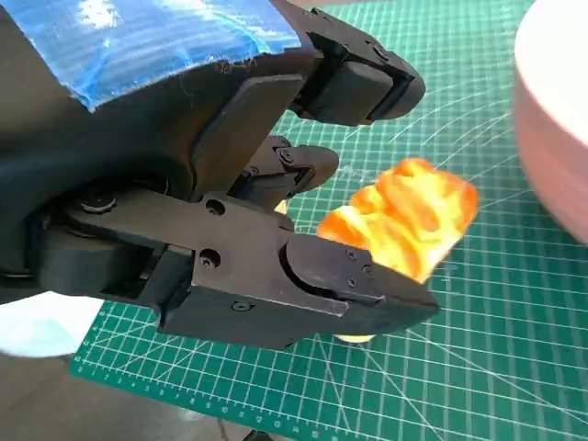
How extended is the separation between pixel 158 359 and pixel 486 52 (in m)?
0.347

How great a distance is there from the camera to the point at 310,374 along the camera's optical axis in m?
0.186

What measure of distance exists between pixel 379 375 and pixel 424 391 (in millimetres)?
21

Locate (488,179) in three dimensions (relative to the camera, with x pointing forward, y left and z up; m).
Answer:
(0.232, -0.127, 0.028)

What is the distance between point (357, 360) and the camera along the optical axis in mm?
185

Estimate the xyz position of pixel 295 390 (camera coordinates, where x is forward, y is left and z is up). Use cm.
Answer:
(18.3, -0.1, -8.6)

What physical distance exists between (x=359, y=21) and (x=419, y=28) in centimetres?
6.5

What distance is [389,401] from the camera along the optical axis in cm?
17.2

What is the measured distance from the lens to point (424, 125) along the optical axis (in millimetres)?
272

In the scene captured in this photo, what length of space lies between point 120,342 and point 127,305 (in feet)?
0.080

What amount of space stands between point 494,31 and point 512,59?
0.045 metres

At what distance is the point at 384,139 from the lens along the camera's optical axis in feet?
0.896

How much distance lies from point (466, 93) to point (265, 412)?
0.883 ft

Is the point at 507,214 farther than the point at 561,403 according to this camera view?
Yes

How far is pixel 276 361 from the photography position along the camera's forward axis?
19.3cm

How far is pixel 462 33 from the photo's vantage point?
0.329m

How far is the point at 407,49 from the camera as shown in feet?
1.093

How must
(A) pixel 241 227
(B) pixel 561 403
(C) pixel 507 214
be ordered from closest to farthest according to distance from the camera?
(A) pixel 241 227 < (B) pixel 561 403 < (C) pixel 507 214

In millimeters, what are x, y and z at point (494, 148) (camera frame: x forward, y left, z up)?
(246, -139, 51)

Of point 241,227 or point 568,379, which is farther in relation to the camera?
point 568,379

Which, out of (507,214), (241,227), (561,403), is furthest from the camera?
(507,214)

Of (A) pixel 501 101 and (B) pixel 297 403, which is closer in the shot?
(B) pixel 297 403

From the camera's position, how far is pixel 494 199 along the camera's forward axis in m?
0.223
